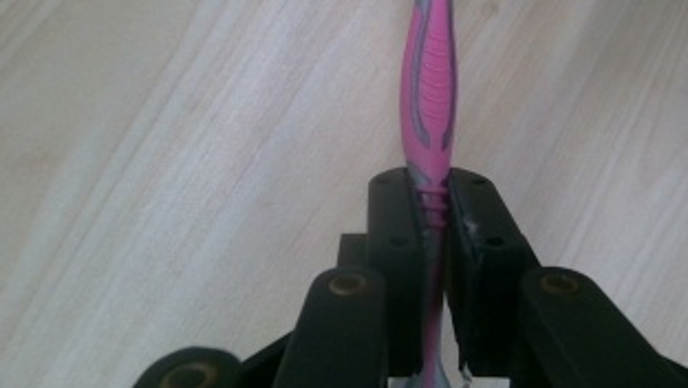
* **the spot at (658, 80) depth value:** 16 centimeters
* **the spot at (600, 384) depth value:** 5 centimeters
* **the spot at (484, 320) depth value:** 8 centimeters
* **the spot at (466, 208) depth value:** 9 centimeters
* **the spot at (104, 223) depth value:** 15 centimeters
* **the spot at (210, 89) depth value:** 15 centimeters
